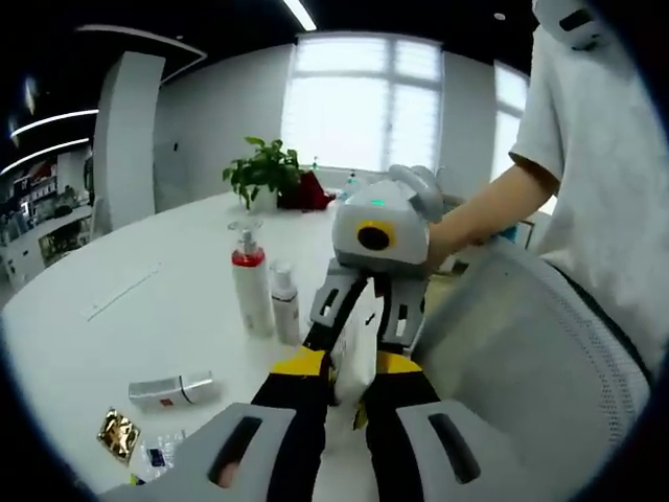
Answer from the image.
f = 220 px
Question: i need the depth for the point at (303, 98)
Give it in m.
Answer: 2.107

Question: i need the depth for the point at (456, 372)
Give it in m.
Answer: 0.225

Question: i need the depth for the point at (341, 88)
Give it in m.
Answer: 2.013

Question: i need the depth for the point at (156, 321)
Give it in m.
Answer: 0.272

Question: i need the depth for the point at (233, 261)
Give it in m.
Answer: 0.253

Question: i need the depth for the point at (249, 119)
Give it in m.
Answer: 2.217

